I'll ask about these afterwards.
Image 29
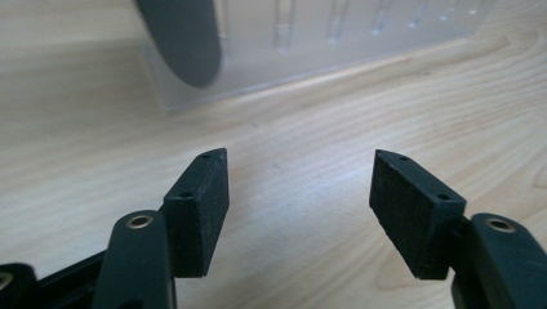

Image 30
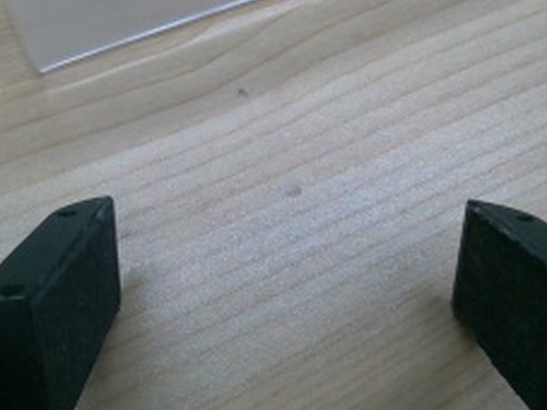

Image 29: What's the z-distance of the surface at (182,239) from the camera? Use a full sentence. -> Along the camera's viewing axis, the surface at (182,239) is 7.3 centimetres out.
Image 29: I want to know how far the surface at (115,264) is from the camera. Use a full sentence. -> Seen from the camera, the surface at (115,264) lies at a depth of 5.3 centimetres.
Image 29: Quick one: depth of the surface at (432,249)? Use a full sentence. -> The camera is separated from the surface at (432,249) by 7.4 centimetres.
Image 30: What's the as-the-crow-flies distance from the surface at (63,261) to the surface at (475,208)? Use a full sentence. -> Taking depth into account, the surface at (63,261) and the surface at (475,208) are 9.7 centimetres apart.
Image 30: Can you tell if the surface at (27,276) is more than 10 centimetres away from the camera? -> No.
